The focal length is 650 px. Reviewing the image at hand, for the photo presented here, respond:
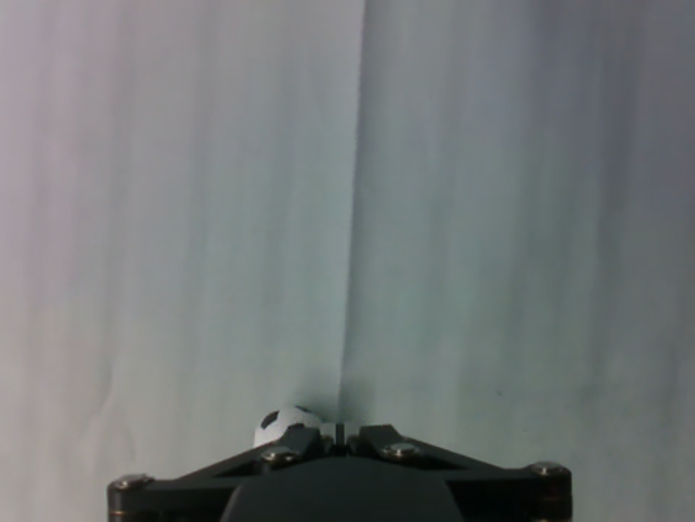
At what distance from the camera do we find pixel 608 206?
30.8 centimetres

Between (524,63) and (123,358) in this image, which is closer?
(524,63)

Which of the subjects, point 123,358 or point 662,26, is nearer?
point 662,26

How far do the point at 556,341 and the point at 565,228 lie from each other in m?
0.055

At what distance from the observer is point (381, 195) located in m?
0.314

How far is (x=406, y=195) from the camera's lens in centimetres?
31.3

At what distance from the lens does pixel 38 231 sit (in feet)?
1.070

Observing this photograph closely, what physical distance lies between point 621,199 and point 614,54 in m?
0.067

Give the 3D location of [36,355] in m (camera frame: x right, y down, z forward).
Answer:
(-0.156, 0.048, 0.333)

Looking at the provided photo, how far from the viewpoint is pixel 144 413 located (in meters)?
0.332

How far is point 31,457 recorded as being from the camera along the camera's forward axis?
33.9cm

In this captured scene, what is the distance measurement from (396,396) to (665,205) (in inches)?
6.17

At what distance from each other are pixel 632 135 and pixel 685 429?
0.143 metres

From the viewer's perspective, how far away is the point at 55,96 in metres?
0.319

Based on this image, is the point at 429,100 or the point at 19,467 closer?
the point at 429,100

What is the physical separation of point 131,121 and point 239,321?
4.35 inches

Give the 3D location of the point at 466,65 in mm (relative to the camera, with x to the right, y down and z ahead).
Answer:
(56, -91, 306)

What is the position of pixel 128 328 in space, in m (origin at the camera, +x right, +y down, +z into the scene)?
(-0.109, 0.034, 0.328)

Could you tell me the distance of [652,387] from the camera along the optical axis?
316 millimetres

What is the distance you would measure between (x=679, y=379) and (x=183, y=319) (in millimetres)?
243

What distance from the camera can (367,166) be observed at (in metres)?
0.313
